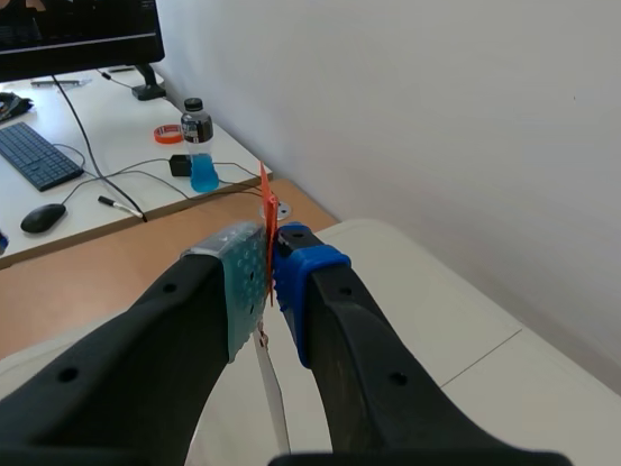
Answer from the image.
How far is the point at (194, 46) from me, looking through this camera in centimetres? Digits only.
134.5
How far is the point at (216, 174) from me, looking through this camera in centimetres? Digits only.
109.6
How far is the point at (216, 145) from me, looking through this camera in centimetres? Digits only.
125.9
